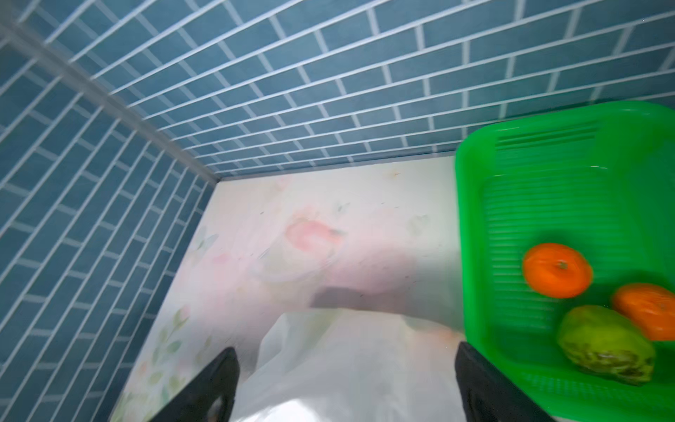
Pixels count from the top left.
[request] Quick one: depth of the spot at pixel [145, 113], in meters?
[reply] 0.668 m, roughly.
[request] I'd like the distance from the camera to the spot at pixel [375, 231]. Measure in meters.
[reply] 0.524 m from the camera.
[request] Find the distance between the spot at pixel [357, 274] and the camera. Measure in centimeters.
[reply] Roughly 49.7 cm from the viewpoint.
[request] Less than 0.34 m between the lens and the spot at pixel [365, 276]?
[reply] No.
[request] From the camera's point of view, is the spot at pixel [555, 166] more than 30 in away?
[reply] No.
